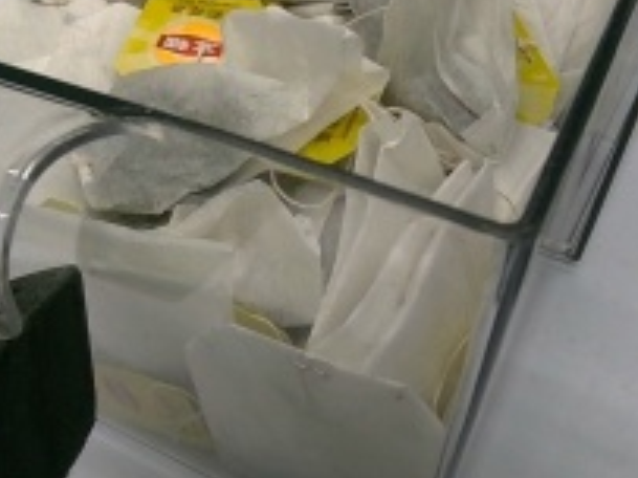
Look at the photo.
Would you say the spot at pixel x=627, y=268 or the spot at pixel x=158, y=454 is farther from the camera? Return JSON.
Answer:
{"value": "spot at pixel x=627, y=268"}
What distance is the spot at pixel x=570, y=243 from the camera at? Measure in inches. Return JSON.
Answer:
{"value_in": 7.2}
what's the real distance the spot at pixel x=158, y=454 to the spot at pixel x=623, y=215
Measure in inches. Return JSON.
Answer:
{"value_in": 5.6}
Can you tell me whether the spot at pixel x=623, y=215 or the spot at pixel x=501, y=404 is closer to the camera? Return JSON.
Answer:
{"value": "spot at pixel x=501, y=404"}
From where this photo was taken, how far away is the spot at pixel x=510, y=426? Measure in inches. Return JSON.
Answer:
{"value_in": 5.9}
